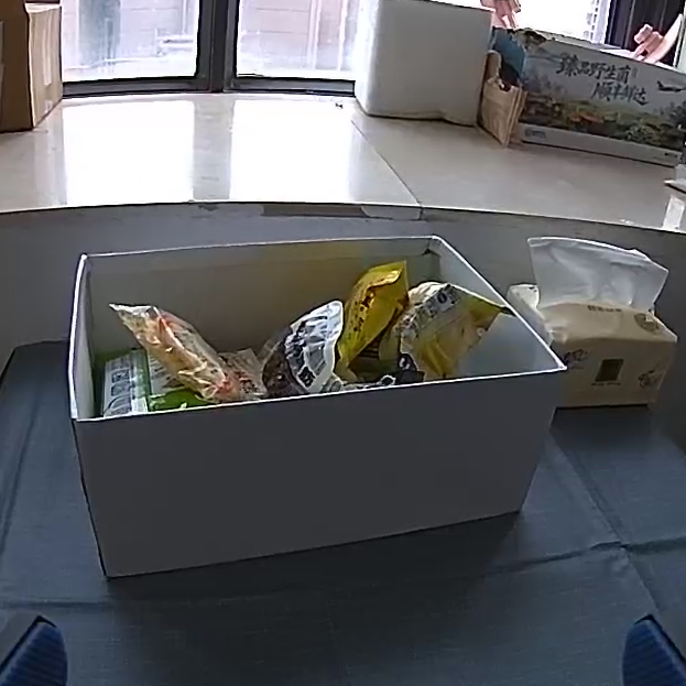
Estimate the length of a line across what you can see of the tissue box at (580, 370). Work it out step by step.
True size ≈ 9.3 cm
Opposite edges: (572, 407), (596, 304)
Size in the image = √((596 − 572)² + (407 − 304)²) = 106 px
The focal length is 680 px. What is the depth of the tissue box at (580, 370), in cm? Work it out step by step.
Distance = focal length × true size ÷ size in the image = 680 × 9.3 ÷ 106 = 59.7 cm
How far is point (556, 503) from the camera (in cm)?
47.7
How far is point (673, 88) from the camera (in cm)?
83.6
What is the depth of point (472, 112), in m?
0.89
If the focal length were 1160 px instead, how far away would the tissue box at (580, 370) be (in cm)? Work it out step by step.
Distance = focal length × true size ÷ size in the image = 1160 × 9.3 ÷ 106 = 101.8 cm
